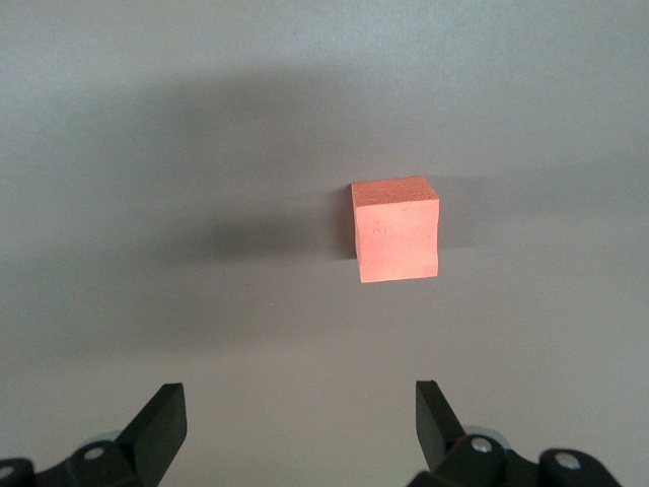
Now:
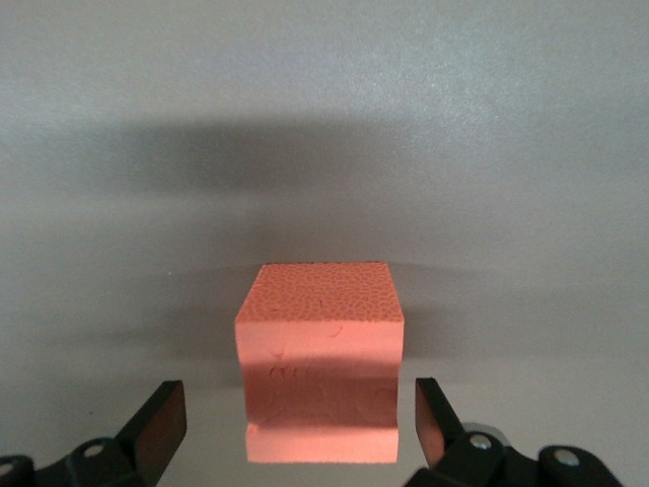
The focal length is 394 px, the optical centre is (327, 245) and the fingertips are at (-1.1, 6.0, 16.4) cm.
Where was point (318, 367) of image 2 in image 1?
[397, 227]
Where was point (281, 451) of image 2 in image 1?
[378, 275]
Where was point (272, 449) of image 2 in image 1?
[373, 274]
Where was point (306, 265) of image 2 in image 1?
[377, 181]
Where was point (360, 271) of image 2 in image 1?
[409, 181]
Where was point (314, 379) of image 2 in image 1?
[395, 234]
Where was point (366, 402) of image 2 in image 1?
[421, 244]
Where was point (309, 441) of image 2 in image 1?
[393, 268]
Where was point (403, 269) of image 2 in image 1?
[435, 178]
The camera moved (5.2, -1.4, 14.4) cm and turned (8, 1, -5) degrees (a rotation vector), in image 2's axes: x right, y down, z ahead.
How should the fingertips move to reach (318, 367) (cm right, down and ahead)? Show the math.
Match in image 1: (397, 227)
Lens distortion: small
Without the rotation = (397, 227) rotated by (-8, -1, 5) degrees = (389, 288)
Parallax in y = 288 - 367 = -79 px
Pixels from centre = 288 - 245 = 43 px
Depth = (focal length × move down - pixels from centre × move ahead) / parallax = (394 × (-1.4) - 43 × 14.4) / (-79) = (-551.6 - 619.2) / (-79) = -1170.8 / (-79) = 14.8 cm
Right of the camera = (x - centre x) × depth / focal length = (318 - 327) × 14.8 / 394 = -0.3 cm
Down from the camera = (y - centre y) × depth / focal length = (367 - 245) × 14.8 / 394 = 4.6 cm
Offset = (right, down, depth) - fingertips = (-0.3, 4.6, 14.8) - (-1.1, 6.0, 16.4) = (0.8, -1.4, -1.6) cm
Would the fingertips close on that exact spot? maybe
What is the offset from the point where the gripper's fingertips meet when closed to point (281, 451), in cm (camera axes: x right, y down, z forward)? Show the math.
Match in image 1: (378, 275)
Lens distortion: small
Without the rotation = (378, 275) rotated by (-8, -1, 5) degrees = (367, 335)
Parallax in y = 335 - 451 = -116 px
Pixels from centre = 335 - 245 = 90 px
Depth = (focal length × move down - pixels from centre × move ahead) / parallax = (394 × (-1.4) - 90 × 14.4) / (-116) = (-551.6 - 1296) / (-116) = -1847.6 / (-116) = 15.9 cm
Right of the camera = (x - centre x) × depth / focal length = (281 - 327) × 15.9 / 394 = -1.9 cm
Down from the camera = (y - centre y) × depth / focal length = (451 - 245) × 15.9 / 394 = 8.3 cm
Offset = (right, down, depth) - fingertips = (-1.9, 8.3, 15.9) - (-1.1, 6.0, 16.4) = (-0.8, 2.3, -0.5) cm
Would the fingertips close on that exact spot? no
